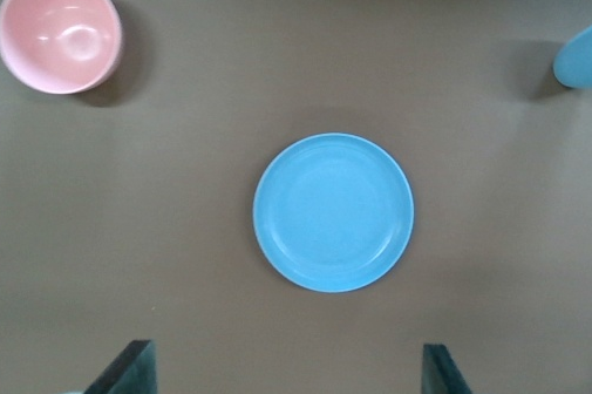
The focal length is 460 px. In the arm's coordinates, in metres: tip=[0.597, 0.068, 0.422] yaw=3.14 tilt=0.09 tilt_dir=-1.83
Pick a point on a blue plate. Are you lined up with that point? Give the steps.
Blue plate: at (334, 199)
Spot straight below the gripper: (304, 228)
Error right in the picture: about 0.039 m
Error up in the picture: about 0.036 m
Picture right, in the arm's axes = (cos(yaw), sin(yaw)) = (cos(3.14), sin(3.14)) = (-1.000, 0.002)
Picture up, in the arm's axes = (-sin(yaw), cos(yaw)) = (-0.002, -1.000)
Move = error right * picture right + error up * picture up = 0.039 * (-1.000, 0.002) + 0.036 * (-0.002, -1.000) = (-0.039, -0.036) m
Target = tip + move = (0.597, 0.068) + (-0.039, -0.036) = (0.558, 0.032) m
Distance to move = sqrt((-0.039)^2 + (-0.036)^2) = 0.053 m
Lined up (within 0.02 m)? 0.053 >= 0.02, so no
